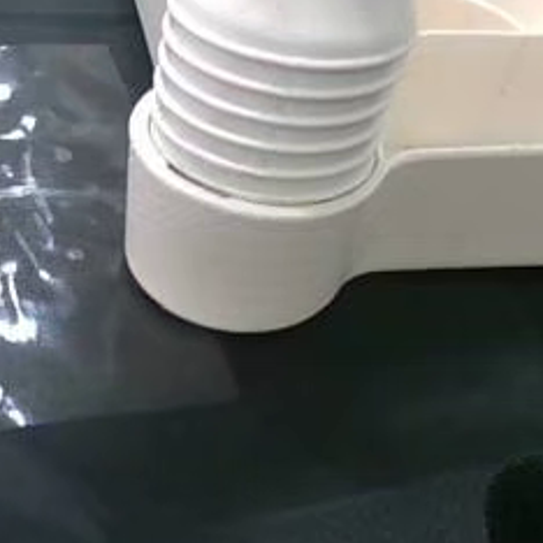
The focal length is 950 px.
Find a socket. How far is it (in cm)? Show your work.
Position in the image: (235, 265)
Opposite edges: (129, 196), (351, 271)
Size in pixels = √((351 - 129)² + (271 - 196)²) = 234 px
Physical size ≈ 5.9 cm
Distance = focal length · physical size / size in pixels = 950 · 5.9 / 234 = 24.0 cm
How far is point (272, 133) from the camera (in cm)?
19.3
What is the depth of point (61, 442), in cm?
21.5
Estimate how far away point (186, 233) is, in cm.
21.7
